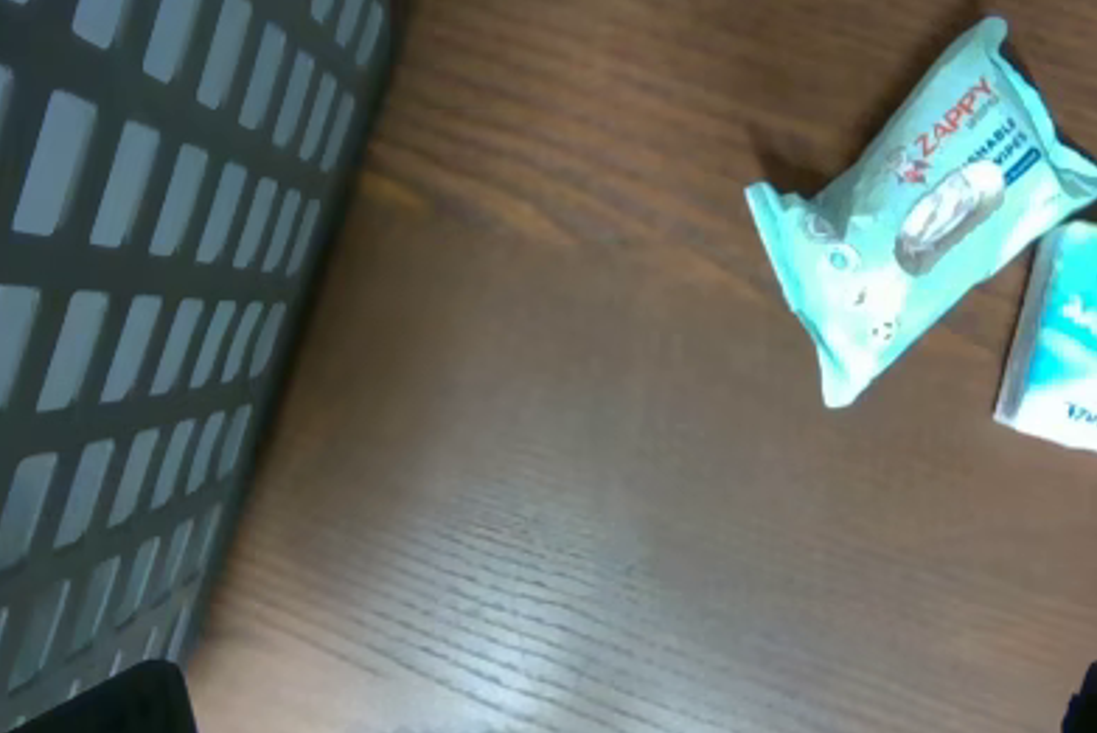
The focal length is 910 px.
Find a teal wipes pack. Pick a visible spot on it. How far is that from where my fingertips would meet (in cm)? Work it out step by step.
Where the fingertips would meet: pixel (614, 715), depth: about 9.5 cm
Teal wipes pack: pixel (966, 181), depth: about 29.6 cm
Ahead = object depth - fingertip depth = 29.6 - 9.5 = 20.1 cm
Right of the fingertips: about 11.3 cm
Down from the fingertips: about -10.3 cm
Straight-line distance = sqrt(ahead^2 + right^2 + down^2) = sqrt(20.1^2 + 11.3^2 + (-10.3)^2) = 25.3 cm
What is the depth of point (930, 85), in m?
0.303
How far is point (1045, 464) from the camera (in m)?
0.334
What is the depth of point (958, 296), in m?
0.313
